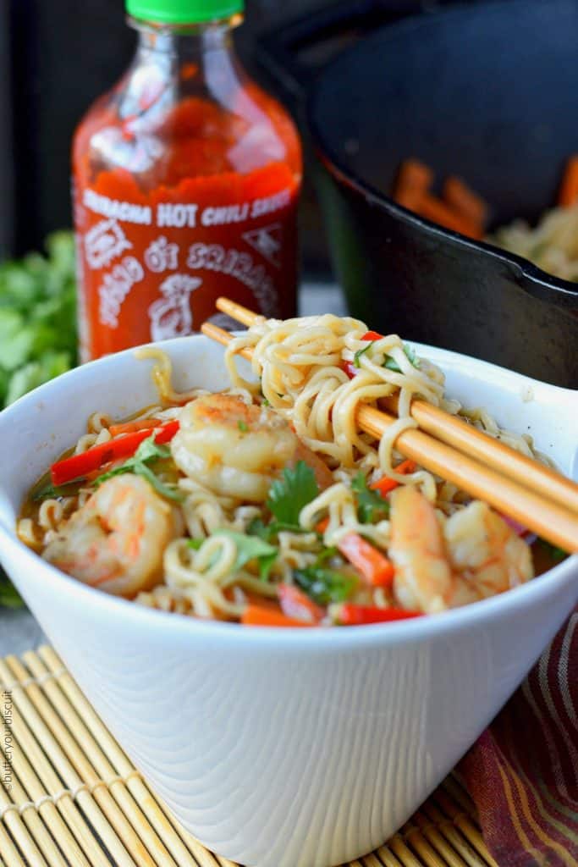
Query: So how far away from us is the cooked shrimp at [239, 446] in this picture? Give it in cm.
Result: approximately 44.7 cm
